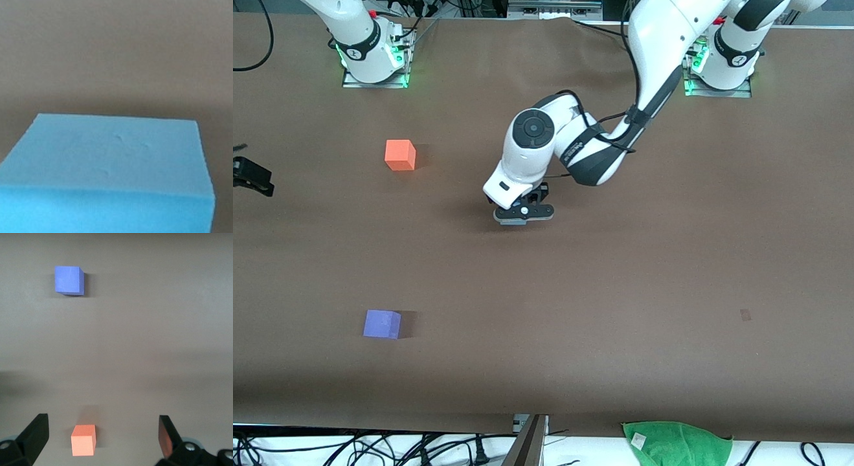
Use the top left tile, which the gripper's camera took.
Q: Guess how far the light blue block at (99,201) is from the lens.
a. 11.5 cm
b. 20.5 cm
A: a
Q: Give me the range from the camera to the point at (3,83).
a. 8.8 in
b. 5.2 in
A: a
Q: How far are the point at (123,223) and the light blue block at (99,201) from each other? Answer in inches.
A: 0.4 in
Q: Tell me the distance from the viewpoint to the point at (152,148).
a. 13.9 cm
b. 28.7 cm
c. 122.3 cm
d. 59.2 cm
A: a
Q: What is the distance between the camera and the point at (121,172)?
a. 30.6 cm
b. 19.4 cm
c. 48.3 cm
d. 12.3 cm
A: d
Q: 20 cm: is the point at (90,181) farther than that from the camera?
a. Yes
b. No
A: b
